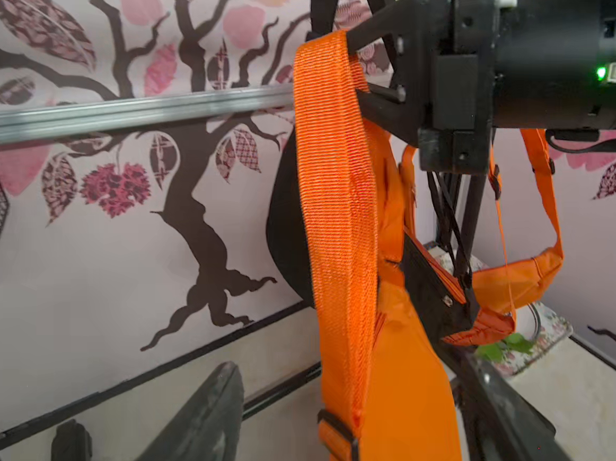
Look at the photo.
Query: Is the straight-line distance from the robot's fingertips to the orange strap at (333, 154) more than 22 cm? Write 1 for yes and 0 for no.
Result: 0
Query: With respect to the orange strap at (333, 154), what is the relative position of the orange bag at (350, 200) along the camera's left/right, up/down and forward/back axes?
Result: Right: 0.9 cm; down: 2.1 cm; back: 0.3 cm.
